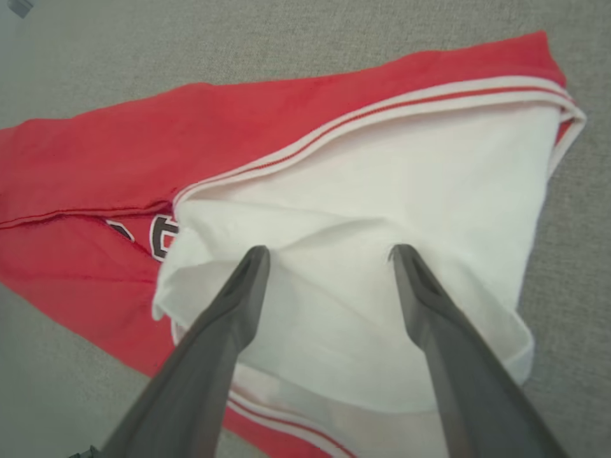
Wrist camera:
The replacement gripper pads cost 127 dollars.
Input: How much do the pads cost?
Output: The replacement gripper pads cost 127 dollars.
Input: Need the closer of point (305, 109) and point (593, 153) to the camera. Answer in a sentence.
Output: Point (305, 109) and point (593, 153) differ in depth, and the closer of them is point (593, 153).
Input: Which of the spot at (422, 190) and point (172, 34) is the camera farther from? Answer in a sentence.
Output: Between the spot at (422, 190) and point (172, 34), the greater distance from the camera belongs to point (172, 34).
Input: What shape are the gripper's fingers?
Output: They are long and narrow, tapering toward the tips.
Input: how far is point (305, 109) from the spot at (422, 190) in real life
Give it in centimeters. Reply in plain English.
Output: Straight-line distance, the spot at (422, 190) to point (305, 109): 6.8 centimetres.
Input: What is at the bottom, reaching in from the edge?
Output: Two dark gripper fingers
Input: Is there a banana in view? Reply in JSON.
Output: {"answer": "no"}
